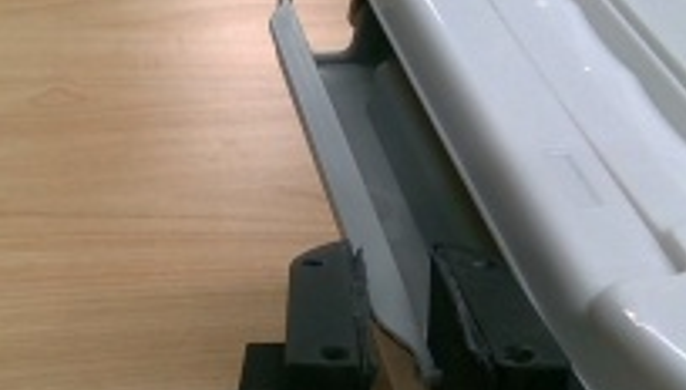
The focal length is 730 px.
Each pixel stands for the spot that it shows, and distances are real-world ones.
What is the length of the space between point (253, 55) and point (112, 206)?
11.0 centimetres

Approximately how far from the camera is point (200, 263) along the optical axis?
24.3 cm

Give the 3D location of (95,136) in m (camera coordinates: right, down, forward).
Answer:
(-0.093, -0.022, 0.277)

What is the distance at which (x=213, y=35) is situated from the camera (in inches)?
13.26

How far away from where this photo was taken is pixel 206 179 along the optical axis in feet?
0.889

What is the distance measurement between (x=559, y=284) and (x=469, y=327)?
1.4 cm

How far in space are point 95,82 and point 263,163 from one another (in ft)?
0.258

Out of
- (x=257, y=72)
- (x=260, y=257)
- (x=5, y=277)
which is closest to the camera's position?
(x=5, y=277)

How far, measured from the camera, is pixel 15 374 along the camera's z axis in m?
0.202

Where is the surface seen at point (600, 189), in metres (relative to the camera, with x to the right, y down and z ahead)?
(0.034, 0.000, 0.097)

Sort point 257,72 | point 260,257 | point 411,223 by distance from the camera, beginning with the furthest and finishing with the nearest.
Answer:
point 257,72 > point 260,257 > point 411,223

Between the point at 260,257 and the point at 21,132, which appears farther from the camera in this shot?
the point at 21,132

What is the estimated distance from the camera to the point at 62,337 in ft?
0.701

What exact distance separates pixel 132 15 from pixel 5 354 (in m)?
0.182

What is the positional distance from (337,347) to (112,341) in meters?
0.154

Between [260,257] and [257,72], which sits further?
[257,72]

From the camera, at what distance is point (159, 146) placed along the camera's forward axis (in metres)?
0.279

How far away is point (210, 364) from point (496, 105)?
5.61 inches

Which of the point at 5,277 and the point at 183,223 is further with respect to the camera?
the point at 183,223

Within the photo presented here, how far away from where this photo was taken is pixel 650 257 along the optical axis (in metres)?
0.091

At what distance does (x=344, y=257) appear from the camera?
102 millimetres

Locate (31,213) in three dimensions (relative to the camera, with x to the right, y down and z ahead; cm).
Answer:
(-10.5, 0.6, 24.4)

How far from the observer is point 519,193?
0.316ft
